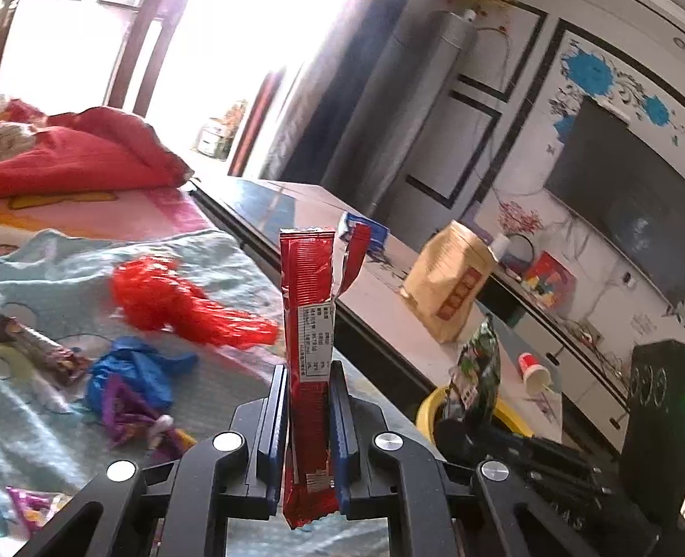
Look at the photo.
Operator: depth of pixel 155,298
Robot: 0.24 m
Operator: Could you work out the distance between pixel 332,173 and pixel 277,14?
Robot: 1.24 m
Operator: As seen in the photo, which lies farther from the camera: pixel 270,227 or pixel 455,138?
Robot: pixel 455,138
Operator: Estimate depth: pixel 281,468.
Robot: 0.08 m
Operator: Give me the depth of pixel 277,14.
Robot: 1.84 m
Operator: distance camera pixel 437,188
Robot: 2.37 m
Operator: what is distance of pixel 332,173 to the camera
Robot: 2.20 m
